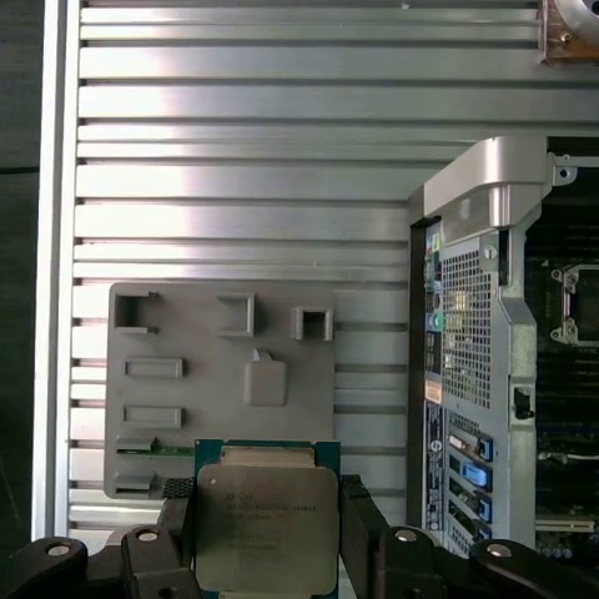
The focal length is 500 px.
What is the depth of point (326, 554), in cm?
14.8
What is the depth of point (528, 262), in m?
0.451
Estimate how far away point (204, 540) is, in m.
0.149
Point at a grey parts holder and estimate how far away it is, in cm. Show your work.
Location: (215, 361)
Endpoints: (107, 389), (332, 389)
Size in pixels = 332 − 107 = 225 px
Actual size ≈ 21.5 cm
Depth = focal length × actual size ÷ size in pixels = 500 × 21.5 ÷ 225 = 47.8 cm
